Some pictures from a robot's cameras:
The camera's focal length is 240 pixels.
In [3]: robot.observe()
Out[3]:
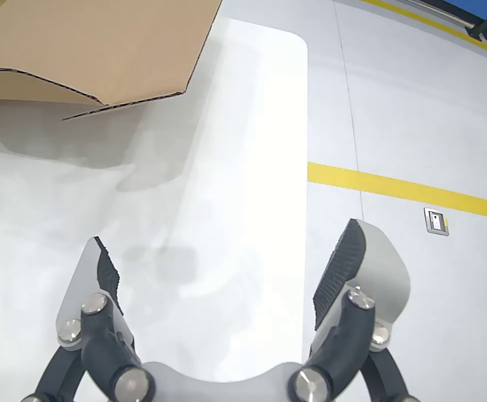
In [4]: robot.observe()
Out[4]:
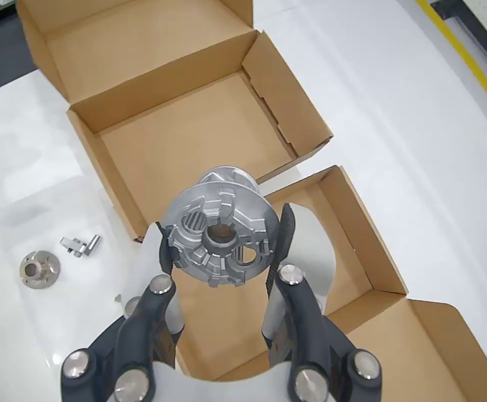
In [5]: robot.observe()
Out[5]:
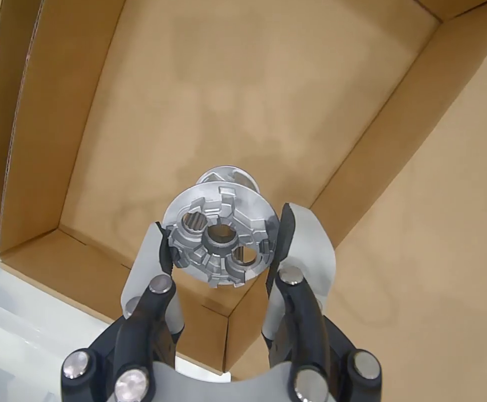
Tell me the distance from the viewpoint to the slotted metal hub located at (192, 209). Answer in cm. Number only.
11.1
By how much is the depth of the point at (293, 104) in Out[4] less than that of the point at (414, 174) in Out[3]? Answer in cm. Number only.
69.5
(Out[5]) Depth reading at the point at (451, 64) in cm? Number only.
14.3
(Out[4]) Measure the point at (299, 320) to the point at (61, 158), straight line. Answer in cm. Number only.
44.8
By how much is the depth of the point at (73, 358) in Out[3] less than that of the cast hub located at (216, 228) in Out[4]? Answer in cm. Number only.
5.3
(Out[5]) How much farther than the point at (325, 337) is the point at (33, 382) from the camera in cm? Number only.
25.4
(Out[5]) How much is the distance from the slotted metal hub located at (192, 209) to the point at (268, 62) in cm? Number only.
13.8
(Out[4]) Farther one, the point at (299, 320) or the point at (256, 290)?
point at (256, 290)
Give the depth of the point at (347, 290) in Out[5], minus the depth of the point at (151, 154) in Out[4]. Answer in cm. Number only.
-23.1
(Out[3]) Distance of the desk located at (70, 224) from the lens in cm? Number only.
22.3
